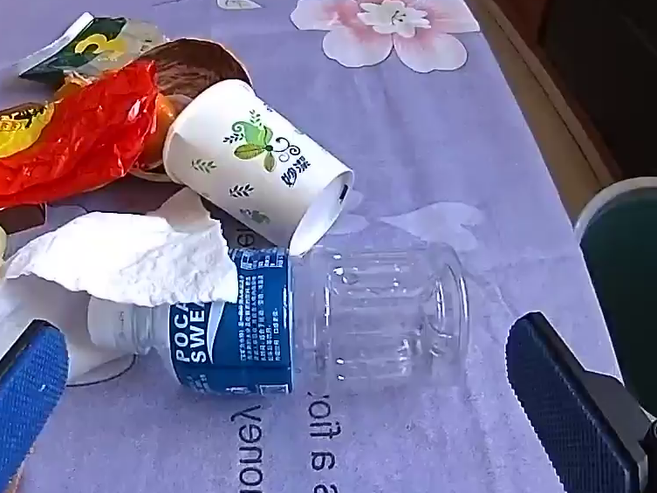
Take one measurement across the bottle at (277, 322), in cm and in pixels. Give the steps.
Physical size ≈ 5.8 cm
Edges: (274, 247), (280, 393)
Size in the image = √((280 − 274)² + (393 − 247)²) = 146 px
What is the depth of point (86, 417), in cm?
22.2
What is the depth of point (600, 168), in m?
0.88
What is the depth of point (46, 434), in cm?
21.4
